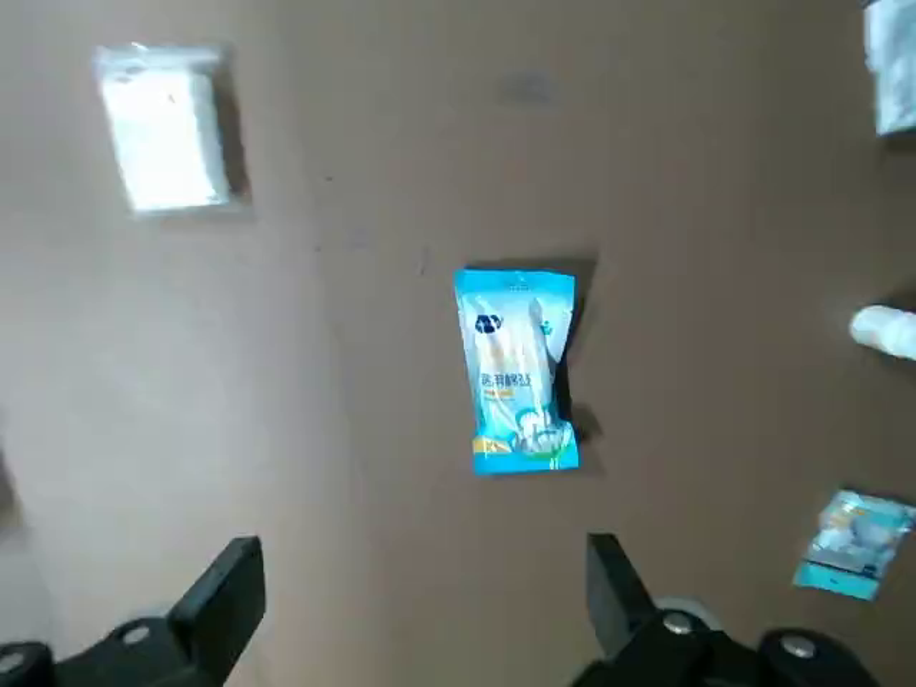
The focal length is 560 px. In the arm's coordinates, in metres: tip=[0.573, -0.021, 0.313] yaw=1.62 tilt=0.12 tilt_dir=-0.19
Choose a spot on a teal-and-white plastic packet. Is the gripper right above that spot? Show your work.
Teal-and-white plastic packet: pixel (513, 314)
Where the gripper would land: (460, 329)
Offset right in the picture ≈ 0.042 m
Offset up in the picture ≈ 0.013 m
Picture right, in the arm's axes = (cos(yaw), sin(yaw)) = (cos(1.62), sin(1.62)) = (-0.049, 0.999)
Picture up, in the arm's axes = (-sin(yaw), cos(yaw)) = (-0.999, -0.049)
Move = offset right × picture right + offset up × picture up = 0.042 × (-0.049, 0.999) + 0.013 × (-0.999, -0.049) = (-0.015, 0.041) m
Target = tip + move = (0.573, -0.021) + (-0.015, 0.041) = (0.558, 0.020) m
Length of the move = √((-0.015)² + 0.041²) = 0.044 m
Lined up (within 0.02 m)? 0.044 ≥ 0.02, so no
